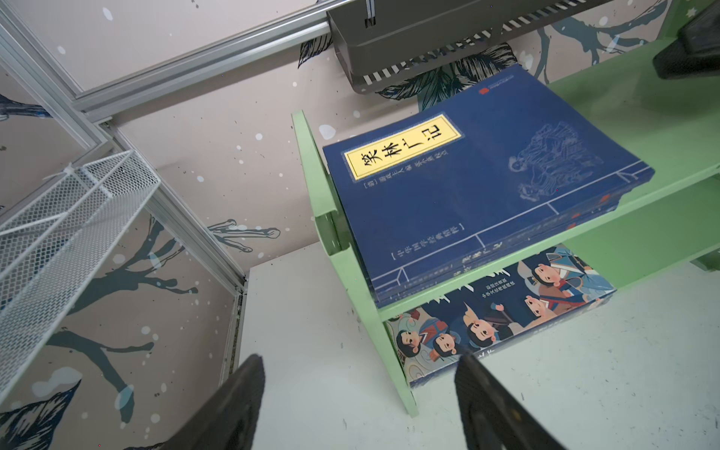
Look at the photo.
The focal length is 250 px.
Input: If a spotlight crossed the photo starting at the left edge, would it light the cartoon-cover book at (x=483, y=316) after or before lighting the centre?
[a] before [b] after
Output: b
Input: Which way, right or left, is the wrong direction to pan the camera to centre the cartoon-cover book at (x=483, y=316)?
[a] right [b] left
Output: b
Input: Suppose a sound pulse were emitted from the camera. Which would it hit later, the cartoon-cover book at (x=483, y=316) or the top navy book at (x=493, y=163)?
[a] the cartoon-cover book [b] the top navy book
Output: a
Input: If an editor dragged the two together until they overlapped, respecting occlusion by depth, which of the cartoon-cover book at (x=483, y=316) or the top navy book at (x=493, y=163) would stay fully visible?
[a] the cartoon-cover book [b] the top navy book
Output: b
